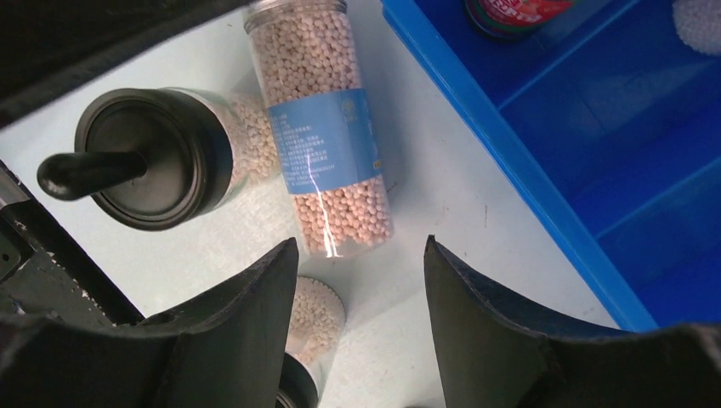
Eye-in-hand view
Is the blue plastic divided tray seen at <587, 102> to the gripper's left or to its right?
right

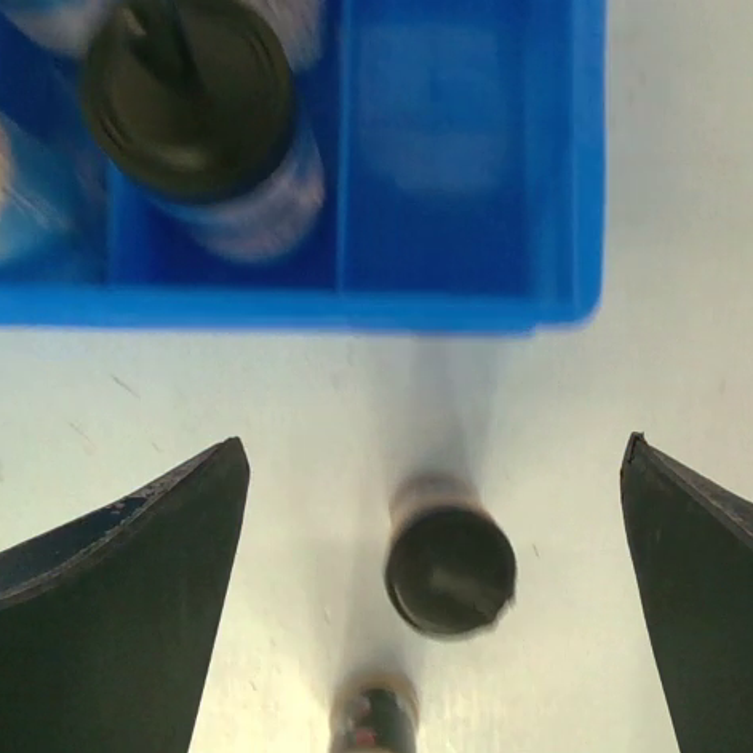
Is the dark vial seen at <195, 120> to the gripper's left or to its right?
left

